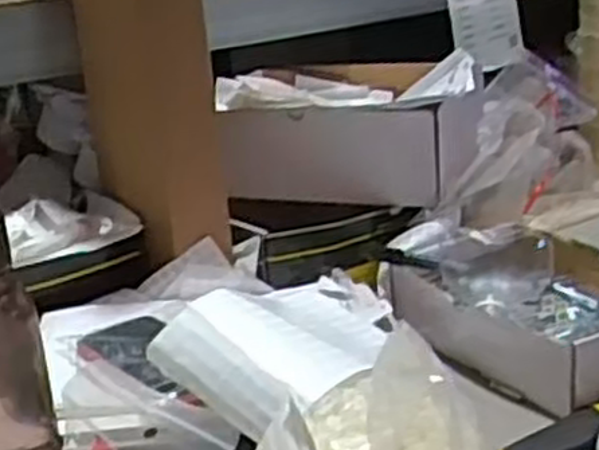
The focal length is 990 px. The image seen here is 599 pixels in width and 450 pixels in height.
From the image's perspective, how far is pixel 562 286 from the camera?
93.4 centimetres

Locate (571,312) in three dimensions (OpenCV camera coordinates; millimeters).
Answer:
(240, 77, 879)

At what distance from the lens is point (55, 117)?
1153mm

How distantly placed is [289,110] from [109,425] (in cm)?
47.3

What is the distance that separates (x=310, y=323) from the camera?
74.6cm

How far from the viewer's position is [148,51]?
2.875 ft

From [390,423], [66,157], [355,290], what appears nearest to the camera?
[390,423]

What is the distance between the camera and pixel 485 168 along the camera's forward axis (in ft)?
3.174

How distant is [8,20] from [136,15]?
17.5cm

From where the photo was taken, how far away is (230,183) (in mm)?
1049

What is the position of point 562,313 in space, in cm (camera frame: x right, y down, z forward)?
(23.1, 7.8, 87.4)

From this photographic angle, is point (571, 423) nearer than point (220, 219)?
Yes

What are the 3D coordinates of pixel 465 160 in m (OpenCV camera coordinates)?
(0.161, -0.063, 0.965)

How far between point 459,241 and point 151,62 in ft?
1.050

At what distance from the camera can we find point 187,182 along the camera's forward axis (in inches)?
36.33

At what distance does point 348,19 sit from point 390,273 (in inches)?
14.29

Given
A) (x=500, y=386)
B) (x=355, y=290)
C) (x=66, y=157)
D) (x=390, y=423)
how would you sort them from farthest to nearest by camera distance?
(x=66, y=157) > (x=355, y=290) > (x=500, y=386) > (x=390, y=423)

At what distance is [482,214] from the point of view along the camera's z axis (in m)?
1.049

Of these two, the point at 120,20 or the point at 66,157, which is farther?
the point at 66,157

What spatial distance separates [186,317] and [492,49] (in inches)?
26.69

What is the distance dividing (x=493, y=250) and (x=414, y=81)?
297 millimetres

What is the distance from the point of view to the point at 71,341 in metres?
0.835

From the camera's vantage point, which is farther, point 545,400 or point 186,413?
point 545,400
